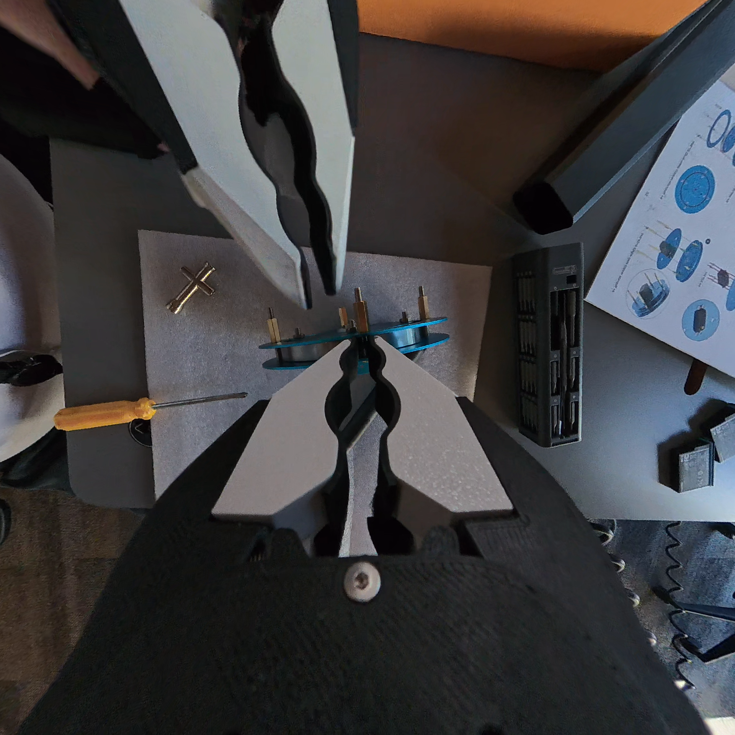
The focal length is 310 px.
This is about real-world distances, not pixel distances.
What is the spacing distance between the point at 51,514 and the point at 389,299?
133.0 cm

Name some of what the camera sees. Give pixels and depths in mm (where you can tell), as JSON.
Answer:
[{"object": "printed sheet", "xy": [676, 238], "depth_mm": 287}, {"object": "dark tube", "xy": [616, 131], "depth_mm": 219}, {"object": "black bit case", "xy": [551, 350], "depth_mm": 253}, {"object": "yellow screwdriver", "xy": [107, 414], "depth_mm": 234}, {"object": "black rod", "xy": [358, 414]}, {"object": "grey foam mat", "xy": [206, 358], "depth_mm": 251}]

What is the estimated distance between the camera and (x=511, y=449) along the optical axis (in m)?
0.079

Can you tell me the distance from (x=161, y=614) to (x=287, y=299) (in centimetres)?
22.6

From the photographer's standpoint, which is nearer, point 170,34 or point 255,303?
point 170,34

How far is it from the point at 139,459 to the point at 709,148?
0.568 m

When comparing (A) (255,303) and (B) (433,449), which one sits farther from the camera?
(A) (255,303)

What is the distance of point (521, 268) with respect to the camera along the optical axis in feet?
0.851

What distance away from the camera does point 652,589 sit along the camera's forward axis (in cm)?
137.3

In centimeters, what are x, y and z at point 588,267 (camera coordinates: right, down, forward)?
(20.4, -9.2, 28.4)

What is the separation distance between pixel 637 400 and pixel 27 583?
5.486 feet

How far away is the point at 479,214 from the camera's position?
26.0 centimetres

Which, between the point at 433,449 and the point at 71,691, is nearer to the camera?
the point at 71,691

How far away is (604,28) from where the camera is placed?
0.679ft

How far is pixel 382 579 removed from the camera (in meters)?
0.051

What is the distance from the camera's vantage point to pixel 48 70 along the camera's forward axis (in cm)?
18.6

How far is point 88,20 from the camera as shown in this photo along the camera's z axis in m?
0.077

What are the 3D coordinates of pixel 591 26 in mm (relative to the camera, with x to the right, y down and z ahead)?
(150, -228, 207)
